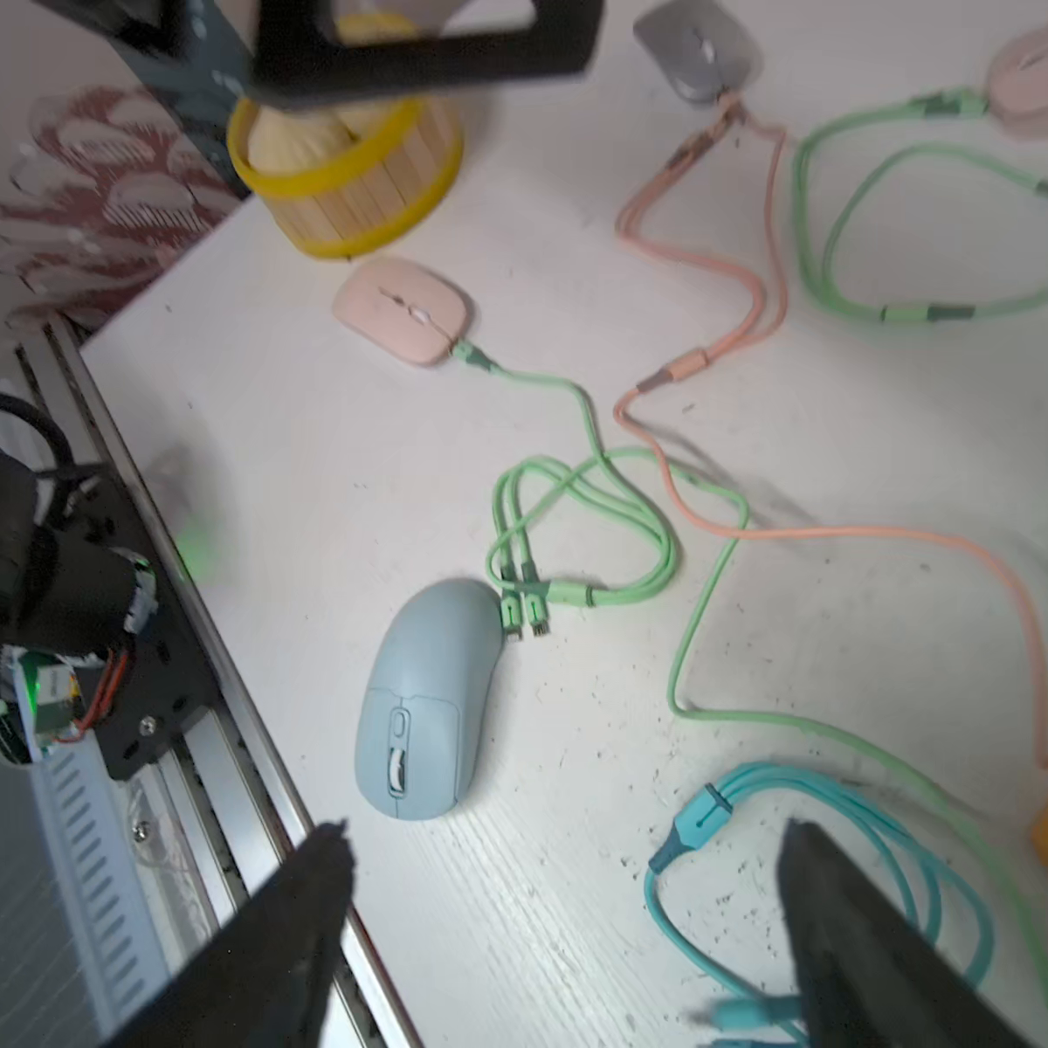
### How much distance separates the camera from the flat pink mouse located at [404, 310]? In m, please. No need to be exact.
0.39 m

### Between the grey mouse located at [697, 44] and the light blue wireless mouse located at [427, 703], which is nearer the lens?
the light blue wireless mouse

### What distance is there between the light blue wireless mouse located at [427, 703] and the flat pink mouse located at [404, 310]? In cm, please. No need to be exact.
24 cm

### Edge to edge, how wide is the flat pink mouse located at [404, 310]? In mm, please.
58 mm

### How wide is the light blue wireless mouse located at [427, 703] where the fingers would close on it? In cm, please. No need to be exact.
6 cm

